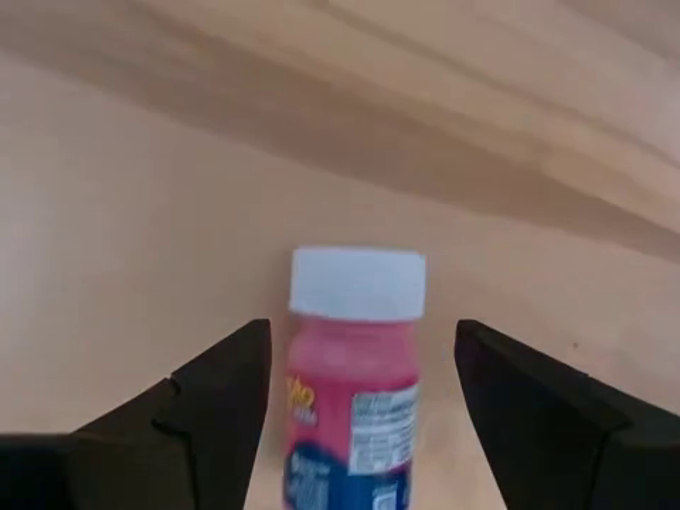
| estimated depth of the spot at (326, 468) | 106 mm |
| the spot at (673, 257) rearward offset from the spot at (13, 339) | 74 mm |
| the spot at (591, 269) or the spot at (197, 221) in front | The spot at (197, 221) |
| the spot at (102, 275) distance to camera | 131 mm |
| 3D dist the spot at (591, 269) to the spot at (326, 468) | 138 mm |
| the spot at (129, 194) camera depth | 132 mm |
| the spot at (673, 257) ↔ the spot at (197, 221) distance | 195 mm |
